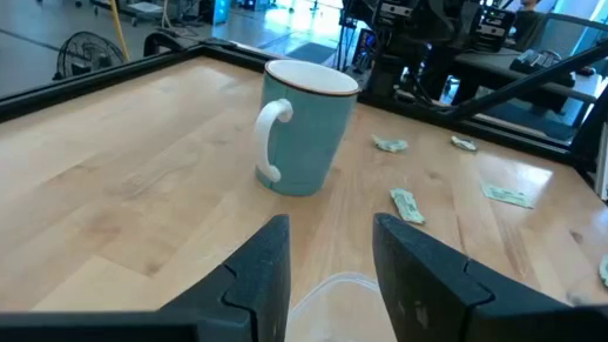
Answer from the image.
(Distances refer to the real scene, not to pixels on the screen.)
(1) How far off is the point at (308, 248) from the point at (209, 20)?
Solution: 5.35 m.
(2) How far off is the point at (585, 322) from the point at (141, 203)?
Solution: 0.34 m.
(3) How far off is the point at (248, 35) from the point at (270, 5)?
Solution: 1.19 m.
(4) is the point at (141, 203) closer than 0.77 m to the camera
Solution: Yes.
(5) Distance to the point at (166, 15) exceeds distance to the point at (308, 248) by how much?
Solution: 4.17 m.
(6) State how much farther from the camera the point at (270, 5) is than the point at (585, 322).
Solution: 5.55 m.
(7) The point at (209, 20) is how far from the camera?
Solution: 5.07 m.
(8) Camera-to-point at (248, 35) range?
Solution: 4.72 m.
